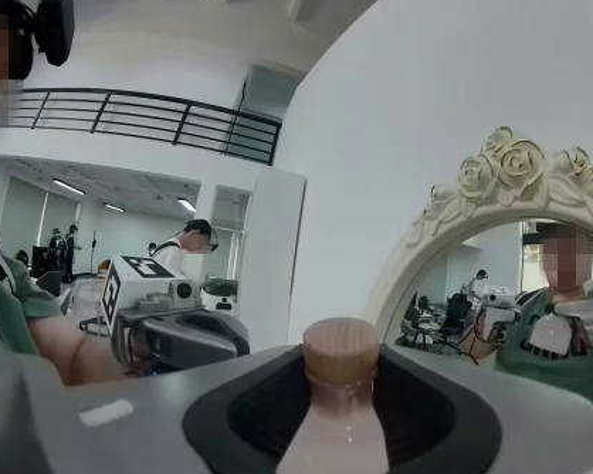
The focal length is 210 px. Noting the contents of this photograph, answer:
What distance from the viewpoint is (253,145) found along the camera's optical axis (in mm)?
3154

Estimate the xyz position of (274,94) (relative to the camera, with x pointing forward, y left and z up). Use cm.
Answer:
(350.2, 47.5, 251.3)

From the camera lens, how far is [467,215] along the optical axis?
0.188 meters

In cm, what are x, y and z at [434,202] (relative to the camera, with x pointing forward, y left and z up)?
(22.4, -16.5, 4.4)

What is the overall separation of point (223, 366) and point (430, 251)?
0.267m

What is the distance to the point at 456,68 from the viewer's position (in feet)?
0.777

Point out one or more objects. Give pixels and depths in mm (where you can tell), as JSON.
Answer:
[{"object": "brown cap", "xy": [341, 349], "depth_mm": 90}, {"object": "bottle", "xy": [332, 444]}]

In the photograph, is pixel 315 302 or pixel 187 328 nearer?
pixel 187 328

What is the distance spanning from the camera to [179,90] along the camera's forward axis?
3.031 meters

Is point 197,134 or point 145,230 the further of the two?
point 145,230

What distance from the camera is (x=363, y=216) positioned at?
18.45 inches

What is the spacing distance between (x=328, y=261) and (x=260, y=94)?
12.832ft

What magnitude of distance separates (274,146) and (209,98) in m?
1.360

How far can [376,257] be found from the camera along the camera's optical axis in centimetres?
39.5

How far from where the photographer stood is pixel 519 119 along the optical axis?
14.4cm

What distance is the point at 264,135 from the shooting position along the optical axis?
3.189 m

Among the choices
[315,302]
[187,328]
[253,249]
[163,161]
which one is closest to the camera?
[187,328]

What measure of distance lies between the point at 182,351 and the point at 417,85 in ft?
1.742
